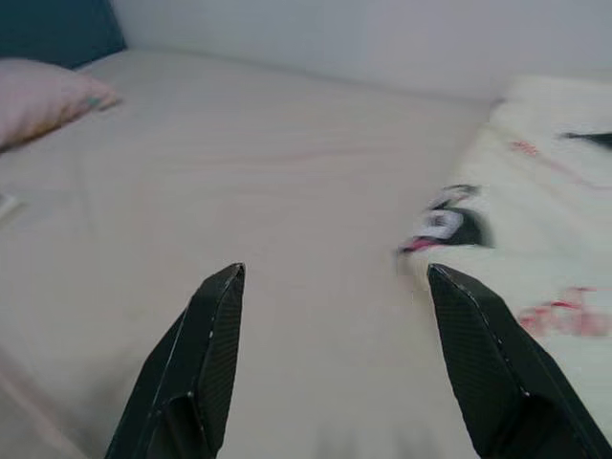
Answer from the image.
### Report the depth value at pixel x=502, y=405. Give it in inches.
The camera is 2.8 in from pixel x=502, y=405.

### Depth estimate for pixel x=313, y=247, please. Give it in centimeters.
Its depth is about 54.6 cm.

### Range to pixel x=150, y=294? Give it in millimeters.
506 mm.

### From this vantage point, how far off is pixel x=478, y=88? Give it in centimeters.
82.3 cm from the camera.

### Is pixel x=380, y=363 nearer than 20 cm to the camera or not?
no

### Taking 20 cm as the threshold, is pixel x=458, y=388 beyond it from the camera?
no

